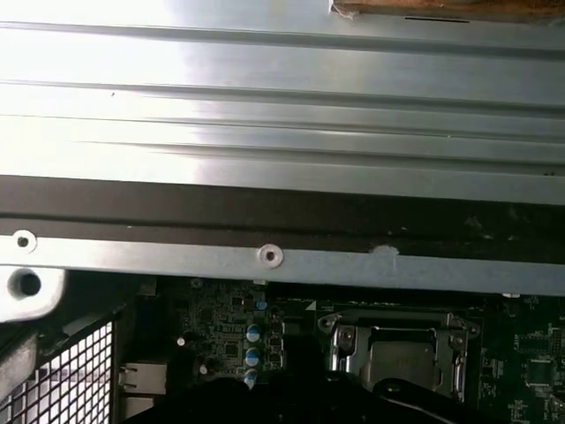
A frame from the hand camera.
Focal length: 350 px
the spot at 302,201 distance from lens (cm):
7
the spot at 529,291-the spot at 282,13 closer to camera:
spot at 529,291
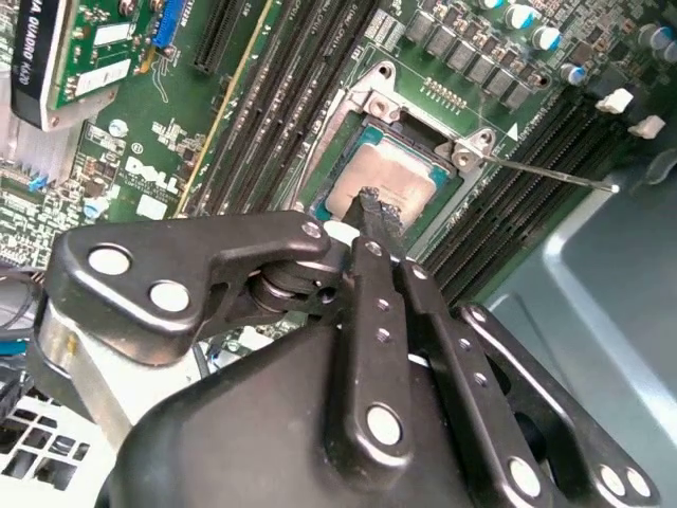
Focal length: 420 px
the spot at 643,397 distance from lens (cm):
15
the spot at 659,432-the spot at 606,56 closer to camera:
spot at 659,432
